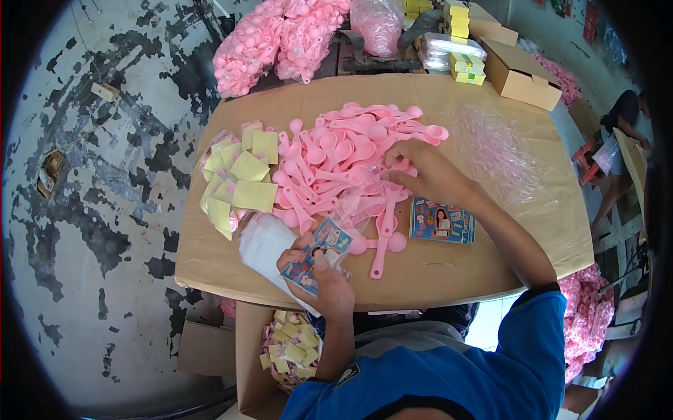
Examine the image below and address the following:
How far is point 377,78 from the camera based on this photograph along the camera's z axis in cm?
52.9

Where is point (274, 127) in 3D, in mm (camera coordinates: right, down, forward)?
(-146, -199, 504)

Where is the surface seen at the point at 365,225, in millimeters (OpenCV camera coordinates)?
(57, 33, 367)

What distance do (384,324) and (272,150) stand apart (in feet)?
1.845

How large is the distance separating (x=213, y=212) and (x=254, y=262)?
153 millimetres

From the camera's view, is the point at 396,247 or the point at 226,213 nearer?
the point at 396,247

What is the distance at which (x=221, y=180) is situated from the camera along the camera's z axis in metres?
0.449

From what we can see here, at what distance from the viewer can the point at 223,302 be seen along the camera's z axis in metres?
1.088

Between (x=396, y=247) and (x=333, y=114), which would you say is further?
(x=333, y=114)

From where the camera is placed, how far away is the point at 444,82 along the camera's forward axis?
47.9 cm

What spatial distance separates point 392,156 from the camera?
0.994ft

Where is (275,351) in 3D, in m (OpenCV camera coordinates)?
(-0.263, 0.669, 0.805)

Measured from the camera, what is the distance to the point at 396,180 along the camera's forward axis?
0.973 feet

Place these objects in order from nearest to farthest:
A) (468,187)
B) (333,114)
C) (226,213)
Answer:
(468,187)
(226,213)
(333,114)

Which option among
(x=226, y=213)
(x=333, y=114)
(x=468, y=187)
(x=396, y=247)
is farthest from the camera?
(x=333, y=114)

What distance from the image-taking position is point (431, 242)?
1.115 feet

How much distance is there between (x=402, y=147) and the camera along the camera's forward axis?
279 mm

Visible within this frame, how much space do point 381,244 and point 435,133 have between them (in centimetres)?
25.3

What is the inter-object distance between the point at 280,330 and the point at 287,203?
30.58 inches

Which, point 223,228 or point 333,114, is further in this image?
point 333,114

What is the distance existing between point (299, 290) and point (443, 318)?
0.512 m

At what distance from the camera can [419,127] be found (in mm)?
415

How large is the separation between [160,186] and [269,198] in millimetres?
799
